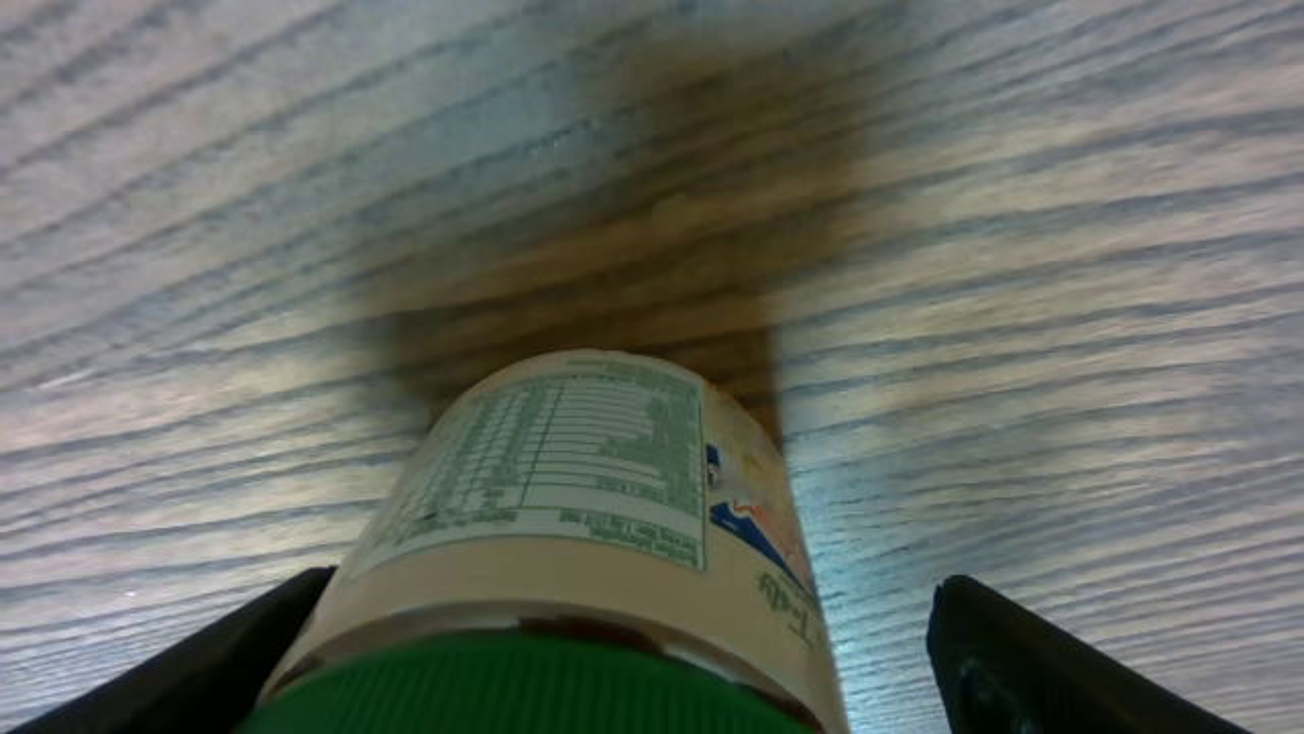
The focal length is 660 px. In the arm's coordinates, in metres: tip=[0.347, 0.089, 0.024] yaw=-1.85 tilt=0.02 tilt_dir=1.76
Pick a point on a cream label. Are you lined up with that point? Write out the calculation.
Cream label: pixel (583, 482)
Going straight down, the gripper lands at: (649, 485)
Gap right in the picture ≈ -0.007 m
Gap up in the picture ≈ 0.027 m
Picture right, in the arm's axes = (cos(yaw), sin(yaw)) = (cos(-1.85), sin(-1.85)) = (-0.276, -0.961)
Picture up, in the arm's axes = (-sin(yaw), cos(yaw)) = (0.961, -0.276)
Move = gap right × picture right + gap up × picture up = -0.007 × (-0.276, -0.961) + 0.027 × (0.961, -0.276) = (0.028, -0.001) m
Goal = tip + move = (0.347, 0.089) + (0.028, -0.001) = (0.375, 0.088) m
Length of the move = √(0.028² + (-0.001)²) = 0.028 m
Lined up (within 0.02 m)? 0.028 ≥ 0.02, so no
